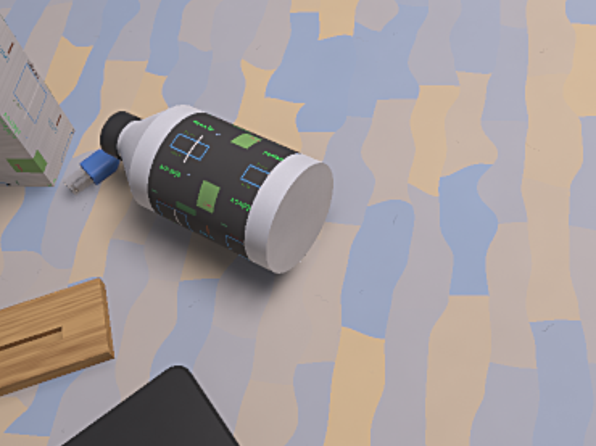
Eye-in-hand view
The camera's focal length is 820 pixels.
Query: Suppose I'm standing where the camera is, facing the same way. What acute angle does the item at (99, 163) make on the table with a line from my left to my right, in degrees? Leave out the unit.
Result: 41
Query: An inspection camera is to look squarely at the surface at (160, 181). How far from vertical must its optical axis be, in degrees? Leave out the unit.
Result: 49
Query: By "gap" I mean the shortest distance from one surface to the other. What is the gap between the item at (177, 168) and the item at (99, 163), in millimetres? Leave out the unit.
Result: 12
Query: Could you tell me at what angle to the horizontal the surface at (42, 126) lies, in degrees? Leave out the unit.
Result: 90
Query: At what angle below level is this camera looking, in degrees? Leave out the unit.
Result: 57
